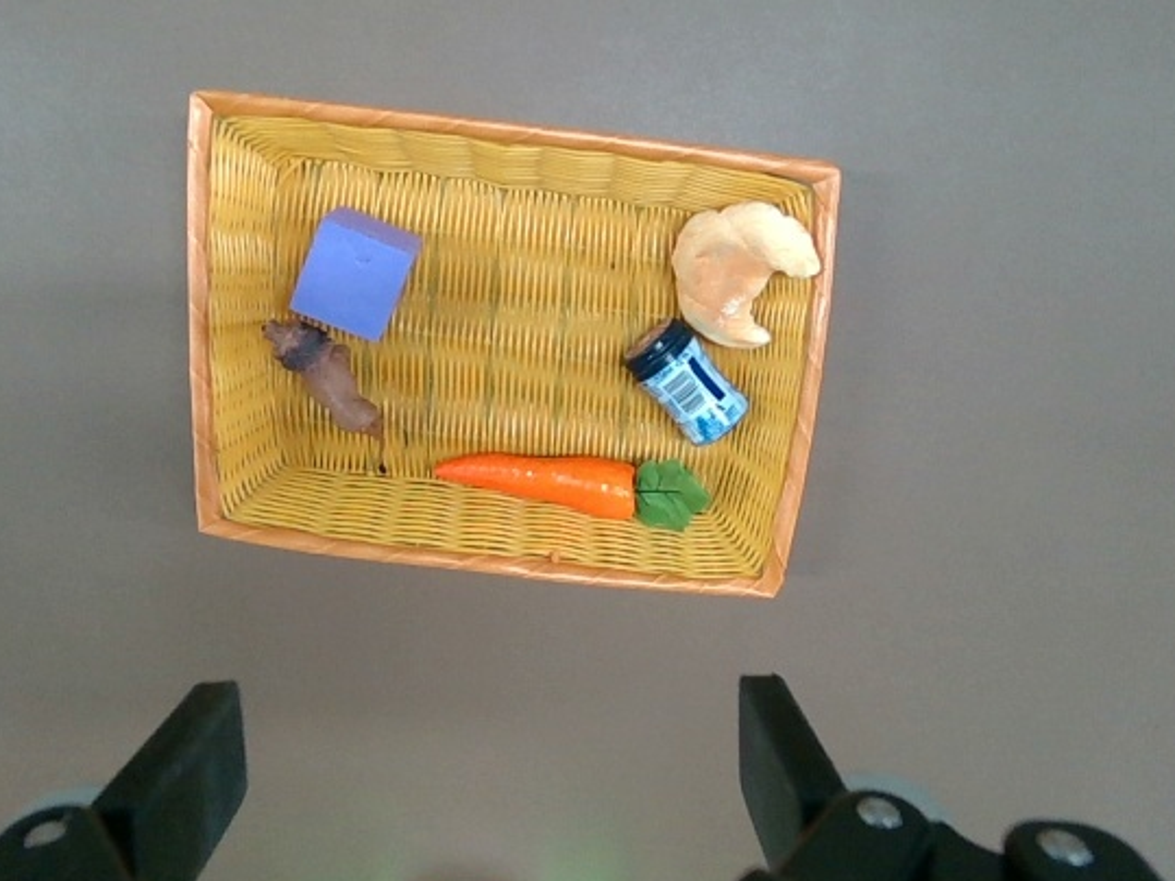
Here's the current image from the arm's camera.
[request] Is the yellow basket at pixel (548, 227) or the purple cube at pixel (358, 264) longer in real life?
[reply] the yellow basket
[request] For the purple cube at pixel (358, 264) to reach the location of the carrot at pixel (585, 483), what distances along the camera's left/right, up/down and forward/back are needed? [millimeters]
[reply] 141 millimeters right, then 141 millimeters down, then 66 millimeters forward
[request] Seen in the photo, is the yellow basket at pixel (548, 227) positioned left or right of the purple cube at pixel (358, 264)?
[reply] right
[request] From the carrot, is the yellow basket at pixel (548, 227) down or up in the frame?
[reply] up
